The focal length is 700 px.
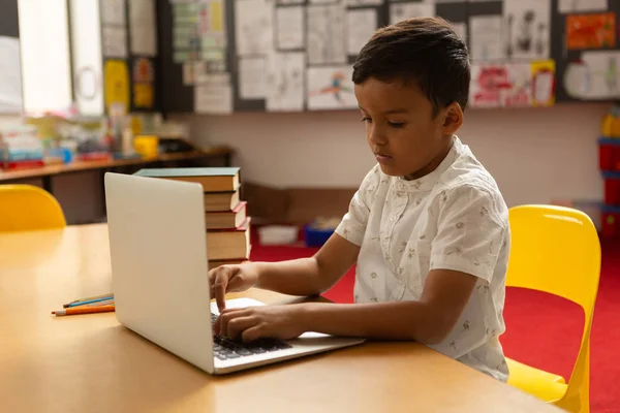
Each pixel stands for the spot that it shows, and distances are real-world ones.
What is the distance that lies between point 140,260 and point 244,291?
0.30 metres

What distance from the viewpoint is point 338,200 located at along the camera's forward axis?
488cm

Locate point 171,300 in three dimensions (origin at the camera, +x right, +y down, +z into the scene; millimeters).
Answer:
(-169, 115, 853)

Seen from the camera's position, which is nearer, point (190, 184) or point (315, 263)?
point (190, 184)

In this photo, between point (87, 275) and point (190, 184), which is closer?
point (190, 184)

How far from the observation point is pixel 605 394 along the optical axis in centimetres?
218

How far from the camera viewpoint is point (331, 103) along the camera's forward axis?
183 inches

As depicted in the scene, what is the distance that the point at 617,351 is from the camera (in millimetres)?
2547

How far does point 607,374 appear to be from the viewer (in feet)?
7.68

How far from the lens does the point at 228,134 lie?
5.20 meters

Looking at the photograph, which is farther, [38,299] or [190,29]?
[190,29]

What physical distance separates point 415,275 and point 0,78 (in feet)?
10.5

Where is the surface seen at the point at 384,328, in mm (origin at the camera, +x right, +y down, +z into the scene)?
(97, 158, 909)

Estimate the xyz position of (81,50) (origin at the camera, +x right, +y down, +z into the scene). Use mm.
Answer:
(-1422, -973, 4371)

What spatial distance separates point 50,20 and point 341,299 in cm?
247

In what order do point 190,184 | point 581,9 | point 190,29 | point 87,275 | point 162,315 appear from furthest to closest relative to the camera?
1. point 190,29
2. point 581,9
3. point 87,275
4. point 162,315
5. point 190,184

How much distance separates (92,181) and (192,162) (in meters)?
0.74

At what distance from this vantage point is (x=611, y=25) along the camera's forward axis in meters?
4.13

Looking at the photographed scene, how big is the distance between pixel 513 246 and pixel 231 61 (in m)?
3.74

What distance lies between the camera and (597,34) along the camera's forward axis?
4.15m

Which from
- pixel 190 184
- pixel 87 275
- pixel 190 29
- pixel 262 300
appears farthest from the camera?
pixel 190 29

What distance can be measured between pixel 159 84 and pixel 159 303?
441 centimetres

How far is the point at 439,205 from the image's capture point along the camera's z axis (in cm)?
107
